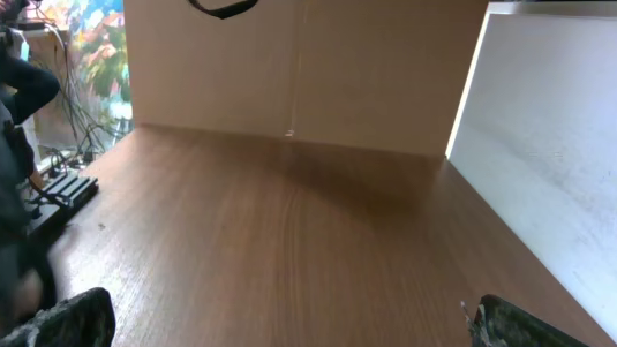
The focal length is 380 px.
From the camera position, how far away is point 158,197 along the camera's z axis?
629 mm

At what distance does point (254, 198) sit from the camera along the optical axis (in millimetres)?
667

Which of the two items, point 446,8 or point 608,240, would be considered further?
point 446,8

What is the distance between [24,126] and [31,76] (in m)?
0.757

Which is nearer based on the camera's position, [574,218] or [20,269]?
[20,269]

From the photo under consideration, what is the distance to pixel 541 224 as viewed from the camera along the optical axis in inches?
24.42

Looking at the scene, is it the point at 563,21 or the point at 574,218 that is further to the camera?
the point at 563,21

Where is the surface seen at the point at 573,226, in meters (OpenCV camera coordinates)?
(0.390, 0.078, 0.557)

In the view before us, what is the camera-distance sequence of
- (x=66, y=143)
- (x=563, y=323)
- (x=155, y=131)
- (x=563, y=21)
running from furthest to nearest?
(x=66, y=143) → (x=155, y=131) → (x=563, y=21) → (x=563, y=323)

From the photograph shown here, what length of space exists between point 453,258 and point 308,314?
0.875 feet

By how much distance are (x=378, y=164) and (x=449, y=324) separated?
18.94 inches

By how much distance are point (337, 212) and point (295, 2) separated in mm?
478

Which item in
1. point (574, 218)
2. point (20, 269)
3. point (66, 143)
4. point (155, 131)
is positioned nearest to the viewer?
point (20, 269)

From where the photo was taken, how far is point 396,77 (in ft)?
2.925

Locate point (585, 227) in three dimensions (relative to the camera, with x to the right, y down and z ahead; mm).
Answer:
(391, 77, 536)

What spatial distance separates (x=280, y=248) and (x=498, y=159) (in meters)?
0.492

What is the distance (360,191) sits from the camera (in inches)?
29.35

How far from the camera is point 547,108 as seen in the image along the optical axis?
640 mm

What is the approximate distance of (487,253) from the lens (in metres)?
0.608

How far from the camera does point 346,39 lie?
854mm

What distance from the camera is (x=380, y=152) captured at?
0.957 metres

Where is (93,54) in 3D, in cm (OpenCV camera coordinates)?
(-129.8, -71.8, 221.4)

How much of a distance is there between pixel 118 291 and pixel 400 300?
0.347m
